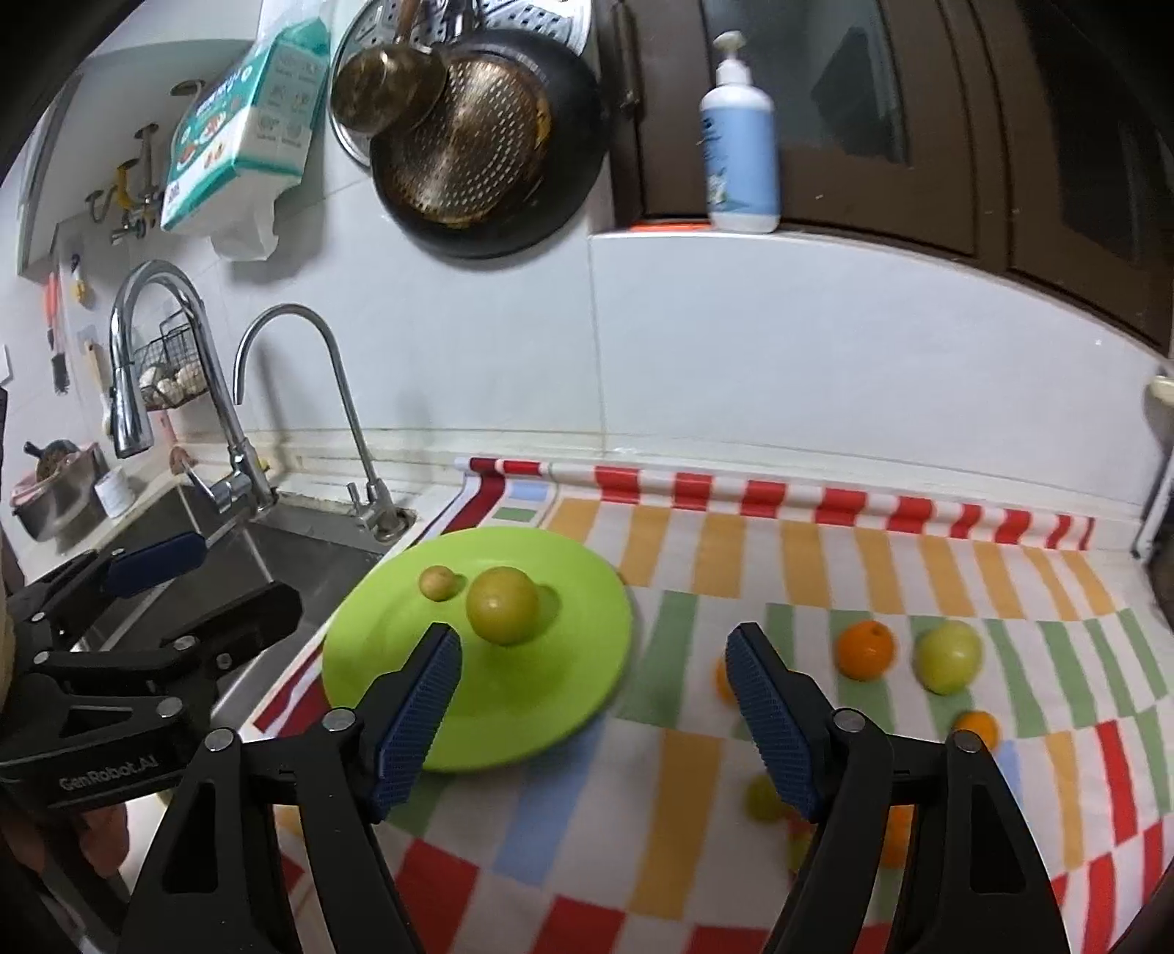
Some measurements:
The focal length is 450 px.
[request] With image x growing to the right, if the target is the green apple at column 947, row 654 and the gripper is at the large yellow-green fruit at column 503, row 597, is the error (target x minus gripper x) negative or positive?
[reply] positive
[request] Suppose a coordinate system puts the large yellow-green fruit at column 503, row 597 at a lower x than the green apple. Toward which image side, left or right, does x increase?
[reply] right
